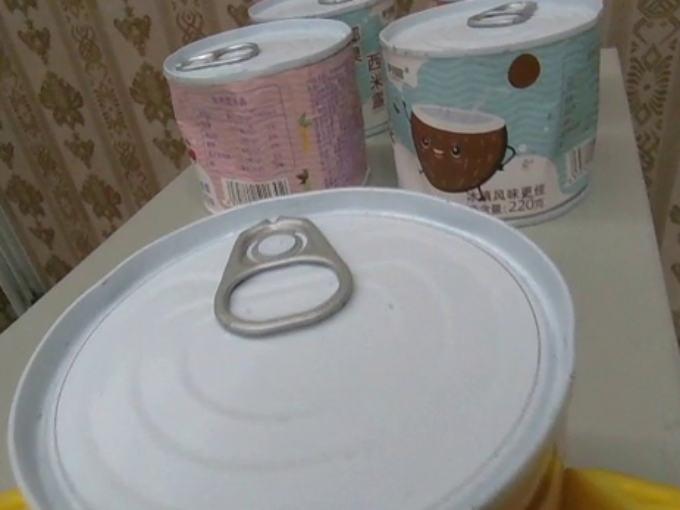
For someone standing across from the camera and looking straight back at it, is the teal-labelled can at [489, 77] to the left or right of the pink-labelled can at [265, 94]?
Left.

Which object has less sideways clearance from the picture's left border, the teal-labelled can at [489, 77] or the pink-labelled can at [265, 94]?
The pink-labelled can.

